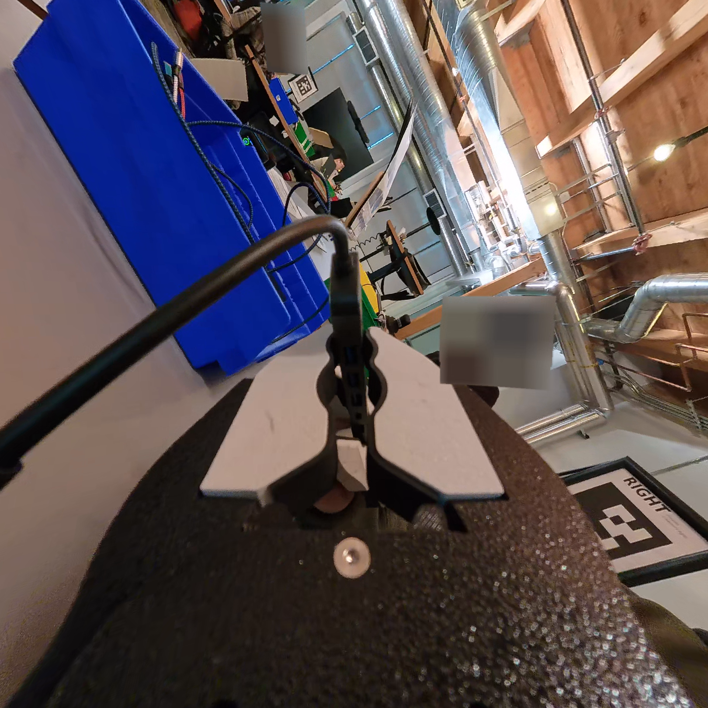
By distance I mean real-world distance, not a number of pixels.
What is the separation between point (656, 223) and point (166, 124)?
401.3 centimetres

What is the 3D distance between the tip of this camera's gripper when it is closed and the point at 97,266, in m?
0.206

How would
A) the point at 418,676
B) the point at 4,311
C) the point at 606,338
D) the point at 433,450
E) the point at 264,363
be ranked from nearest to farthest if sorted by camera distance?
the point at 418,676 < the point at 433,450 < the point at 4,311 < the point at 264,363 < the point at 606,338

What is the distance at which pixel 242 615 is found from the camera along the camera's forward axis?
0.140 ft

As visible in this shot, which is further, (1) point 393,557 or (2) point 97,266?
(2) point 97,266

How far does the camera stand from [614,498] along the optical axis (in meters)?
0.634

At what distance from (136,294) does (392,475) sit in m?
0.260

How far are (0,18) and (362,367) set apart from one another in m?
0.409

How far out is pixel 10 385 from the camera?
141mm

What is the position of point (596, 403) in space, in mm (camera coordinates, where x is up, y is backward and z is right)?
(-577, -3481, 2841)

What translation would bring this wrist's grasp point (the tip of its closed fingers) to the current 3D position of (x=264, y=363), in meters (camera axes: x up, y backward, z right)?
(-0.023, -0.230, -0.112)

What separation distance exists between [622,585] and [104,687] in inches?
24.72

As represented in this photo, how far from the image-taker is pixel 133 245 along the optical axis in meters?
0.239

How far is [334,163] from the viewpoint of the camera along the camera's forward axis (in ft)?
14.757

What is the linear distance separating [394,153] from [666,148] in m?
2.757

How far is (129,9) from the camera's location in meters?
0.232

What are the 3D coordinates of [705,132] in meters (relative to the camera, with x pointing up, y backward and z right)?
(1.608, -2.153, 2.546)

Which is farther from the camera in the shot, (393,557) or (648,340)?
(648,340)

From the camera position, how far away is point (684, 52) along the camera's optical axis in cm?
209.8

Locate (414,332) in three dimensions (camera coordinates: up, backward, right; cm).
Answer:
(29.7, -402.6, 82.2)

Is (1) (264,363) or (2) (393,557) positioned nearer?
(2) (393,557)

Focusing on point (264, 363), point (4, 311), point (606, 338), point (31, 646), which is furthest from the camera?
point (606, 338)

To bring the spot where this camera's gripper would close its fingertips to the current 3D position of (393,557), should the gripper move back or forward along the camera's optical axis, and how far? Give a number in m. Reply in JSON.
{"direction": "back", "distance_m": 0.094}

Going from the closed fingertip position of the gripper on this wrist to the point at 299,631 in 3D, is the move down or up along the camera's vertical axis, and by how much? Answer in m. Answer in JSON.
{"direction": "down", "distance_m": 0.049}

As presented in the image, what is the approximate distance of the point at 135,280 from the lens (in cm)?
24.2

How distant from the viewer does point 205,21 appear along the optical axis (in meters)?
3.676

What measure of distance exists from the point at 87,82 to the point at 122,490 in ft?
0.929
